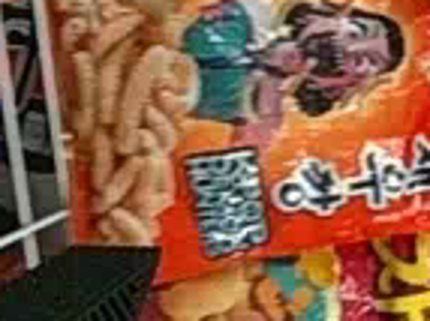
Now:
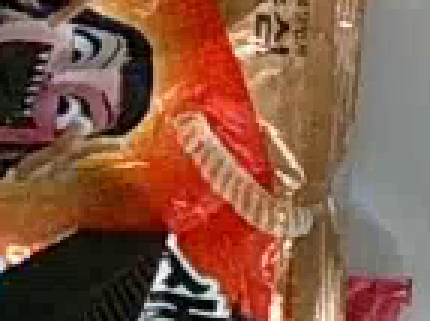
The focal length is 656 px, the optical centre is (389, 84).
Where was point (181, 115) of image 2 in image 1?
[421, 55]
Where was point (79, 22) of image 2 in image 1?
[352, 16]
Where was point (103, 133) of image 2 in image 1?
[384, 71]
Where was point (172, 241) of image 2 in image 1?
[420, 135]
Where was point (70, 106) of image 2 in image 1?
[363, 60]
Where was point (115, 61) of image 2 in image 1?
[380, 33]
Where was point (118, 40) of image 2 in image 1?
[376, 22]
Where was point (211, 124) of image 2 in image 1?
out of view
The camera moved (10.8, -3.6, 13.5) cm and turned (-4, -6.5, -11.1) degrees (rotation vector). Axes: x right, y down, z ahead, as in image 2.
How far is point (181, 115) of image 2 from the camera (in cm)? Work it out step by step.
In image 1: (421, 55)
Lens distortion: small
With the camera's turn undone = (421, 55) rotated by (4, 6.5, 11.1) degrees = (506, 23)
Shift in x = 506 - 181 = 325 px
Pixels from centre = 506 - 389 = 117 px
Depth = (focal length * move right - pixels from centre * move ahead) / shift = (656 * 10.8 - 117 * 13.5) / 325 = (7084.8 - 1579.5) / 325 = 5505.3 / 325 = 16.9 cm
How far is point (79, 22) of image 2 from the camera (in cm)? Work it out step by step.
In image 1: (352, 16)
Lens distortion: small
With the camera's turn undone = (352, 16) rotated by (4, 6.5, 11.1) degrees = (444, -29)
Shift in x = 444 - 79 = 365 px
Pixels from centre = 444 - 389 = 55 px
Depth = (focal length * move right - pixels from centre * move ahead) / shift = (656 * 10.8 - 55 * 13.5) / 365 = (7084.8 - 742.5) / 365 = 6342.3 / 365 = 17.4 cm
